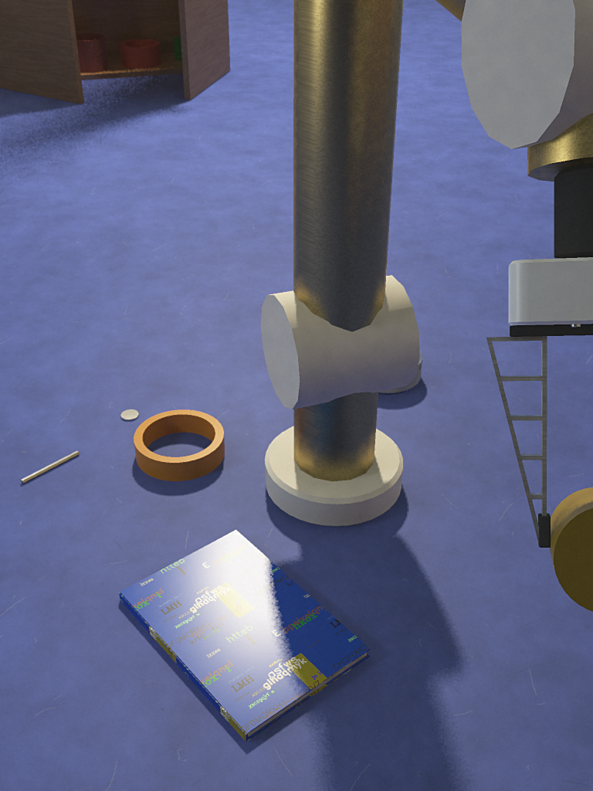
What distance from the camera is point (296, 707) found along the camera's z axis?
0.690 m

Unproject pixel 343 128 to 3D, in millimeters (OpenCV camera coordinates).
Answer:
(35, -200, 676)

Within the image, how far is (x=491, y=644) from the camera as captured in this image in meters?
0.742

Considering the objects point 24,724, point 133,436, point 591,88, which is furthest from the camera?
point 133,436

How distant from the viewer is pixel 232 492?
2.963 ft

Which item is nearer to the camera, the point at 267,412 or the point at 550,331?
the point at 550,331

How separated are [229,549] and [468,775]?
0.287 meters

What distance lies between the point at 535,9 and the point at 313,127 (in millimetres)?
272

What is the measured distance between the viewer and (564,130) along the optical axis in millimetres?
450

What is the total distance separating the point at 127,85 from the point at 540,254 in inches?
48.32

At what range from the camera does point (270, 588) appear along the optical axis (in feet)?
2.563

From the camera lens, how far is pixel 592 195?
456mm

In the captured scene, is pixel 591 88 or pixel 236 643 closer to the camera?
pixel 591 88

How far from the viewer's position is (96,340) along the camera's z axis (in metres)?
1.154

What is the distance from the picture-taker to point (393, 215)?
59.06 inches

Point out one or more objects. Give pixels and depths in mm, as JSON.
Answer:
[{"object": "coin", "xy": [130, 415], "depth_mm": 1011}]

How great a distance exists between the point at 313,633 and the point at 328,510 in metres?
0.138

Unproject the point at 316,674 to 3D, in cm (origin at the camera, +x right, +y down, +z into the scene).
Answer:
(1.6, 21.8, 70.5)
